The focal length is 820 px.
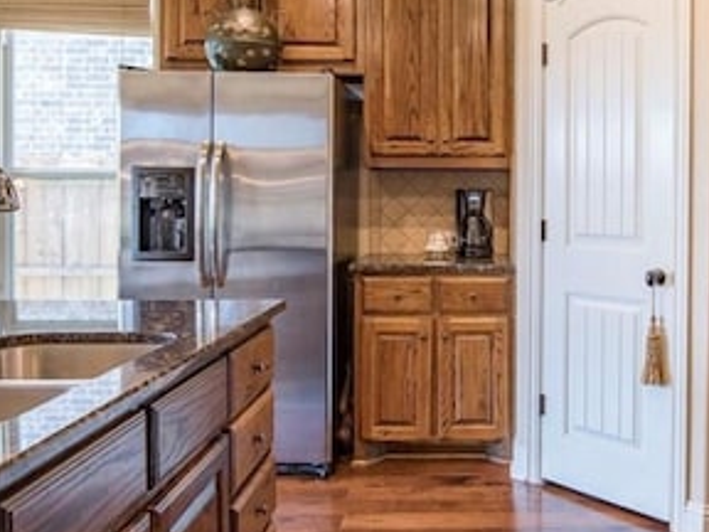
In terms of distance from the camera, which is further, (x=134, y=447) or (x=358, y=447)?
(x=358, y=447)

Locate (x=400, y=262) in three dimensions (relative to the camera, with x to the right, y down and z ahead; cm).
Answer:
(23, -2, 386)

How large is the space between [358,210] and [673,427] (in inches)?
79.7

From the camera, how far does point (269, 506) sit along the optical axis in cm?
240

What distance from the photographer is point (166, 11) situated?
4246 millimetres

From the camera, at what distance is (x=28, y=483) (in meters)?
1.11

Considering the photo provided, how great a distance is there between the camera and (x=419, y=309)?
3709 millimetres

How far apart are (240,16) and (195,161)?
0.75 metres

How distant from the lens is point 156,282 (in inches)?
150

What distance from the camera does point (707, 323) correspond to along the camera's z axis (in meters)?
2.72

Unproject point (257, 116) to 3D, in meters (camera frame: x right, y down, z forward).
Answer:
(-0.40, -0.65, 3.65)

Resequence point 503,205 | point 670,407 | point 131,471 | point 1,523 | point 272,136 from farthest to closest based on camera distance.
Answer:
point 503,205 > point 272,136 > point 670,407 > point 131,471 > point 1,523

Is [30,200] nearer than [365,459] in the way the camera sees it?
No

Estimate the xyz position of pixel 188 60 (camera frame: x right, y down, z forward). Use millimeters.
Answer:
(-799, -1030, 4253)

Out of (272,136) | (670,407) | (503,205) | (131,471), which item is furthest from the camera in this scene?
(503,205)

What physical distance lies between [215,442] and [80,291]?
3.11 m

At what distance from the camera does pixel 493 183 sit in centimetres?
431

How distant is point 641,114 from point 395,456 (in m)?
1.95

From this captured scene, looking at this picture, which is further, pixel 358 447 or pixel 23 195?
pixel 23 195

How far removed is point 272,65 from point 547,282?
169 centimetres

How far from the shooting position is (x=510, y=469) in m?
3.62

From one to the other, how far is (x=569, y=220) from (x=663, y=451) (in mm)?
950

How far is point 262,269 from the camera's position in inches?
145
